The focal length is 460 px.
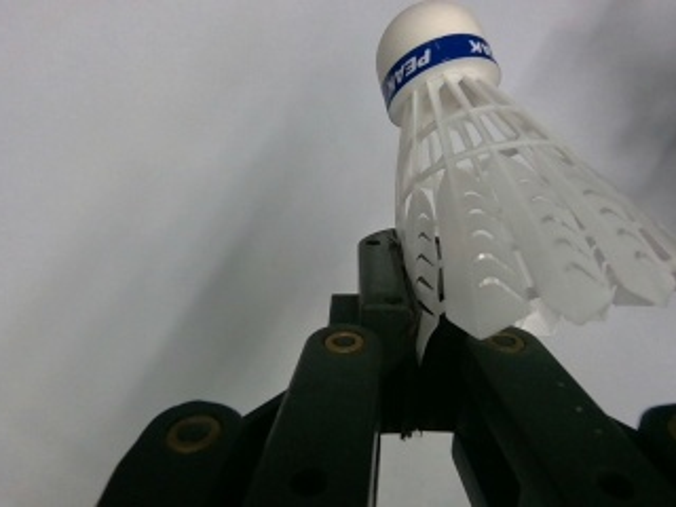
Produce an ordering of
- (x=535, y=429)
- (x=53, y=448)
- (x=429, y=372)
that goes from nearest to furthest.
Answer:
(x=535, y=429)
(x=429, y=372)
(x=53, y=448)

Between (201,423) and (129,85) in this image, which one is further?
(129,85)

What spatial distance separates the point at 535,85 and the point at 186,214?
0.20m

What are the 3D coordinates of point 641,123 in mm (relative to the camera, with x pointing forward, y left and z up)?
(254, -173, 74)

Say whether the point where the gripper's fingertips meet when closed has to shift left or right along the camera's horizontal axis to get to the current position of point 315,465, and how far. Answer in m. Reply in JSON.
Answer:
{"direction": "left", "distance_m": 0.016}

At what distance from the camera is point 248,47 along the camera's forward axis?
0.825 feet

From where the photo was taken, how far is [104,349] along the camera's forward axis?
0.754 feet

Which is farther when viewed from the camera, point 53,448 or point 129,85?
point 129,85

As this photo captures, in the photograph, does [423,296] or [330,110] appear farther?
[330,110]

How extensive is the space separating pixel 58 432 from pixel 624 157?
1.078 feet

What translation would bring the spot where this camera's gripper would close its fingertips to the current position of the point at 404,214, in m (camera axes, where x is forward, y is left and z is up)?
(-0.023, 0.001, 0.015)

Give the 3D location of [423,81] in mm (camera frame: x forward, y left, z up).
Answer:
(88, -17, 33)

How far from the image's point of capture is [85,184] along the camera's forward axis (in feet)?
0.78

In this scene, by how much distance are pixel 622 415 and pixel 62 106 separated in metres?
0.33

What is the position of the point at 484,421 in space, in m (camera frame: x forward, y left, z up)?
(0.069, -0.022, -0.026)

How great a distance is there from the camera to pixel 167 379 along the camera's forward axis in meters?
0.23

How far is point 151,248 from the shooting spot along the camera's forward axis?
0.776 feet

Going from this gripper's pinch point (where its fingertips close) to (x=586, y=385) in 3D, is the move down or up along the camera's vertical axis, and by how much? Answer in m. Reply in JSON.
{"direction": "down", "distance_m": 0.062}

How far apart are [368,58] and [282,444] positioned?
0.24m

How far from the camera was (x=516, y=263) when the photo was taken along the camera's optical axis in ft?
0.24

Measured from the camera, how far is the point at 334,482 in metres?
0.05

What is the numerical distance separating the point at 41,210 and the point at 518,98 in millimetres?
261

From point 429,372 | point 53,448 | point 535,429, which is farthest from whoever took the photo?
point 53,448

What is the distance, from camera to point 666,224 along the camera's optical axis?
0.809 feet

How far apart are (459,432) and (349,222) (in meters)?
0.17

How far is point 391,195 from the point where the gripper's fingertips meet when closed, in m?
0.14

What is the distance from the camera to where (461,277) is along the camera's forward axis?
0.07 m
